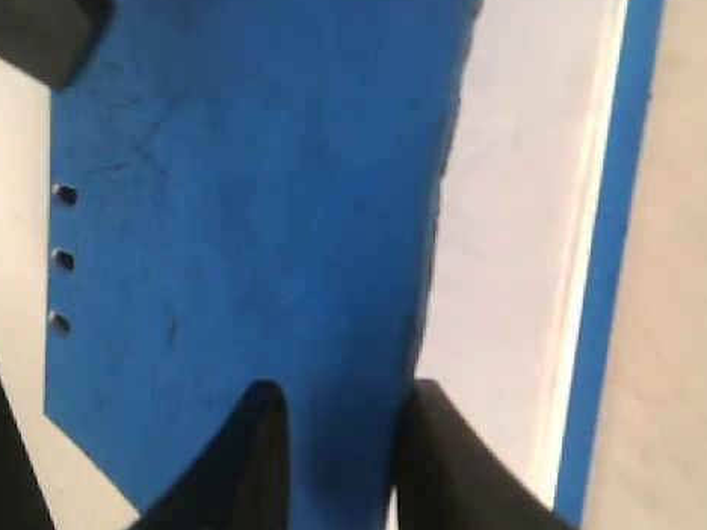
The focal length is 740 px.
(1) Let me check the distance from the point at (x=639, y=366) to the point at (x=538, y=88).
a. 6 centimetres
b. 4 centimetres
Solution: a.
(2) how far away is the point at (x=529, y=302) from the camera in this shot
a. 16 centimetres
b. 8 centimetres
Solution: a.
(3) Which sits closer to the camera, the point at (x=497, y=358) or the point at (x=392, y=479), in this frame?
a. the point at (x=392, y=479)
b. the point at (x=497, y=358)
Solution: a.
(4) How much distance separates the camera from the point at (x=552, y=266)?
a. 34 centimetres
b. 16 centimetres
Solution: b.
